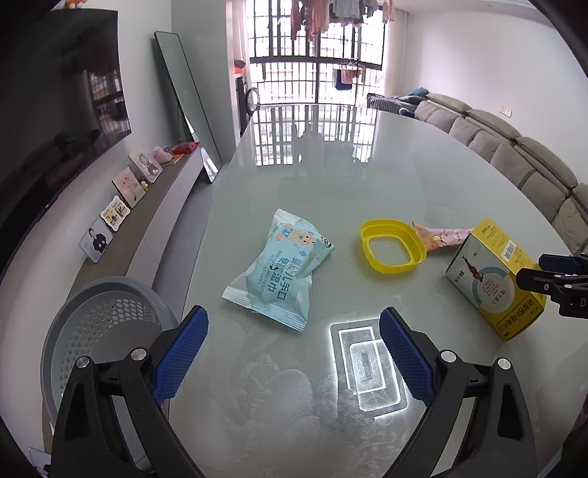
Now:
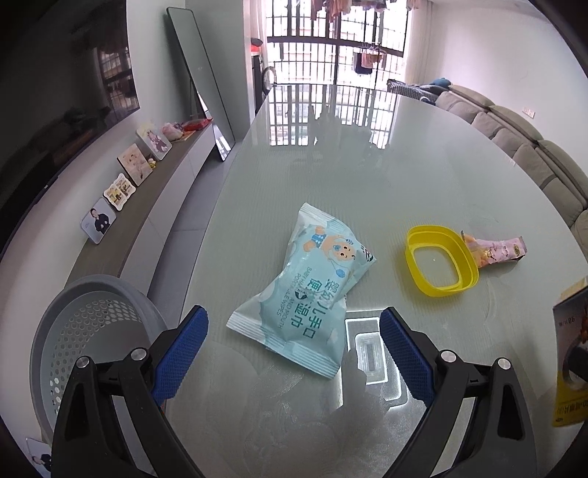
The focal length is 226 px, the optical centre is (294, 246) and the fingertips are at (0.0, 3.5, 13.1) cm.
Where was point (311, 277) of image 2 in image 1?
[281, 256]
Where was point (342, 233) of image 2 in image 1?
[306, 228]
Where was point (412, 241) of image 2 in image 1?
[367, 233]
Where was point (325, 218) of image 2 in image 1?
[293, 219]
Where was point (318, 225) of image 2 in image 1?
[288, 223]
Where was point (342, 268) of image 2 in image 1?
[304, 250]
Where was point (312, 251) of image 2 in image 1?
[282, 240]
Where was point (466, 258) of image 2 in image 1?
[415, 242]
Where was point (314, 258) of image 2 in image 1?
[283, 244]
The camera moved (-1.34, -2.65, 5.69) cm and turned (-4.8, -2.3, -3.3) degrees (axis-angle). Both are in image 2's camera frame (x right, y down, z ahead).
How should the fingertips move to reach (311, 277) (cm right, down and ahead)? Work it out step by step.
In image 1: (281, 256)
Lens distortion: small
With the camera's turn undone = (281, 256) rotated by (4.8, 2.3, 3.3) degrees = (290, 237)
Parallax in y = 237 − 277 = -40 px
Pixels from centre = 237 − 246 = -9 px
Depth = (focal length × move down − pixels from centre × move ahead) / parallax = (226 × (-2.65) − (-9) × 5.69) / (-40) = (-598.9 − (-51.21)) / (-40) = -547.69 / (-40) = 13.7 cm
Right of the camera = (x − centre x) × depth / focal length = (311 − 294) × 13.7 / 226 = 1.0 cm
Down from the camera = (y − centre y) × depth / focal length = (277 − 246) × 13.7 / 226 = 1.9 cm
From the fingertips = (right, down, depth) − fingertips = (1.0, 1.9, 13.7) − (0.0, 3.5, 13.1) = (1.0, -1.6, 0.6) cm
Is that point where the fingertips would close? maybe
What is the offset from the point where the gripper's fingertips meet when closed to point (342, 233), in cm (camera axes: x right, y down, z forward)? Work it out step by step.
In image 1: (306, 228)
Lens distortion: small
With the camera's turn undone = (306, 228) rotated by (4.8, 2.3, 3.3) degrees = (317, 210)
Parallax in x = 317 − 342 = -25 px
Pixels from centre = 317 − 294 = 23 px
Depth = (focal length × move right − pixels from centre × move ahead) / parallax = (226 × (-1.34) − 23 × 5.69) / (-25) = (-302.84 − 130.87) / (-25) = -433.71 / (-25) = 17.3 cm
Right of the camera = (x − centre x) × depth / focal length = (342 − 294) × 17.3 / 226 = 3.7 cm
Down from the camera = (y − centre y) × depth / focal length = (233 − 246) × 17.3 / 226 = -1.0 cm
From the fingertips = (right, down, depth) − fingertips = (3.7, -1.0, 17.3) − (0.0, 3.5, 13.1) = (3.7, -4.5, 4.2) cm
Is that point where the fingertips would close? no
